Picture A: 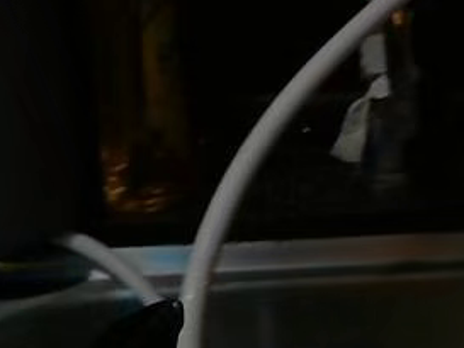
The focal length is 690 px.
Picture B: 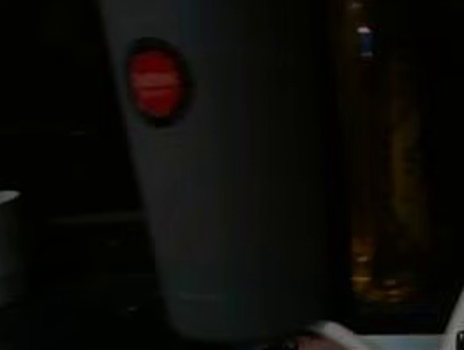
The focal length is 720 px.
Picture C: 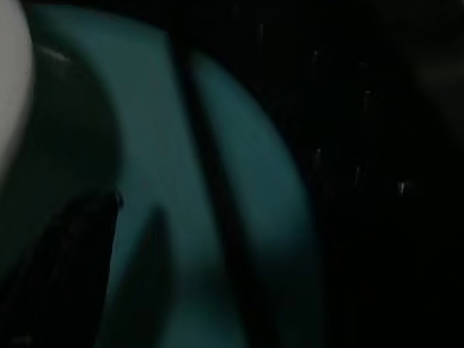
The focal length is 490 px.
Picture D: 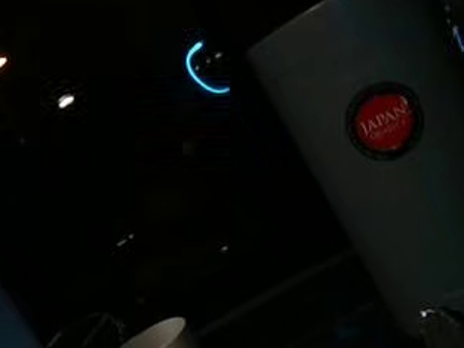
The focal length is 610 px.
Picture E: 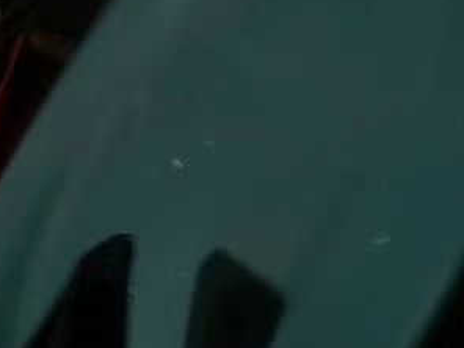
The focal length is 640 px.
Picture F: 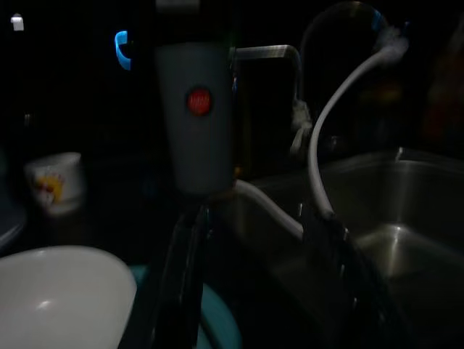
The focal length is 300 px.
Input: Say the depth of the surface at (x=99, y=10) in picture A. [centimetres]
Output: 40.7cm
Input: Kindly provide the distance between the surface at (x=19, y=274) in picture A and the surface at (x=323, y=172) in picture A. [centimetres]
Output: 20.6cm
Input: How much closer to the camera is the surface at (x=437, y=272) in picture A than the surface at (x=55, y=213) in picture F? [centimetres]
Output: 8.8cm
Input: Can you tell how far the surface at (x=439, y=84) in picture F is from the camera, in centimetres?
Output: 69.3cm
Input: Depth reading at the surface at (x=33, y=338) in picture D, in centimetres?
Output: 48.3cm
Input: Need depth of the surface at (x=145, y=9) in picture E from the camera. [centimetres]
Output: 22.7cm
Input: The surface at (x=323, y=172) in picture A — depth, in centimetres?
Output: 47.4cm
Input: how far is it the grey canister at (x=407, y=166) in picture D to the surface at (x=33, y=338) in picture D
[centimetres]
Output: 32.4cm
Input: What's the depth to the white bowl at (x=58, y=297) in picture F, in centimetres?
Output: 24.7cm
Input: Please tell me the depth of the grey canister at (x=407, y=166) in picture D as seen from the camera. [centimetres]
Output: 39.0cm
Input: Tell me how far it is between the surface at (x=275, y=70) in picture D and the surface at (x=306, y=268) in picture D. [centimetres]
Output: 21.3cm
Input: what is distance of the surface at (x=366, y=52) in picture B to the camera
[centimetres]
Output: 44.0cm
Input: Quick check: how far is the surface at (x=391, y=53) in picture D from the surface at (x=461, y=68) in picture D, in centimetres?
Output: 5.8cm
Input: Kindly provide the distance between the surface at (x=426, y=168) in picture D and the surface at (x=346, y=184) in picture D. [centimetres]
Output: 5.3cm
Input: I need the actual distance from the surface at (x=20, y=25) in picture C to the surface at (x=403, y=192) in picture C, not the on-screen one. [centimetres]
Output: 12.5cm
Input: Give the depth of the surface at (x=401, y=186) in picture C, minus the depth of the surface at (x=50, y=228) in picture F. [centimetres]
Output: -28.3cm
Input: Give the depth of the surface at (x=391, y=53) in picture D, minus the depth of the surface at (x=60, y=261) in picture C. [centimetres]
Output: 30.6cm
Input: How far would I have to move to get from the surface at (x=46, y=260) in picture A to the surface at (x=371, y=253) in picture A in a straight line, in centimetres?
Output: 19.2cm
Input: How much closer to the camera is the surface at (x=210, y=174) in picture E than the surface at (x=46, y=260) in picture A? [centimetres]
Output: 26.2cm
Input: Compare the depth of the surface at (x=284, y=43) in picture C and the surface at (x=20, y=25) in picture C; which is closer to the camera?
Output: the surface at (x=20, y=25) in picture C
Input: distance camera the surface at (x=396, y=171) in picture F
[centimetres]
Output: 69.0cm
